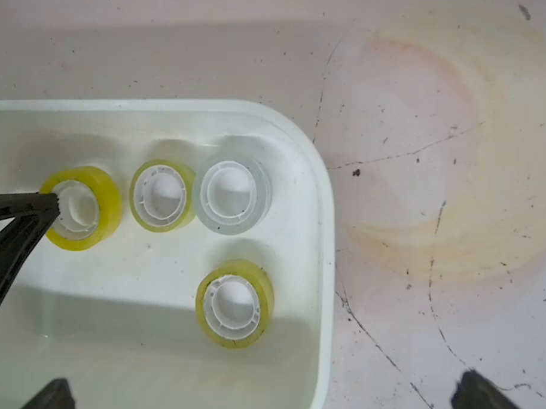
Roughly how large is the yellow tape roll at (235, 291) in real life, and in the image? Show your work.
Physical size ~ 4.5 cm
Edges: (200, 284), (268, 321)
Apparent size = sqrt((268 - 200)**2 + (321 - 284)**2) = 77 px
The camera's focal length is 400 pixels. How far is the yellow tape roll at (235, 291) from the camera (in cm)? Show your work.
Distance = focal length * physical size / apparent size = 400 * 4.5 / 77 = 23.4 cm
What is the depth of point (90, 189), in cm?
25.6
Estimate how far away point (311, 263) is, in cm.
24.6
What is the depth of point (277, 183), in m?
0.252
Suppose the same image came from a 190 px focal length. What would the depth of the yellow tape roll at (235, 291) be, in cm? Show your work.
Distance = focal length * physical size / apparent size = 190 * 4.5 / 77 = 11.1 cm
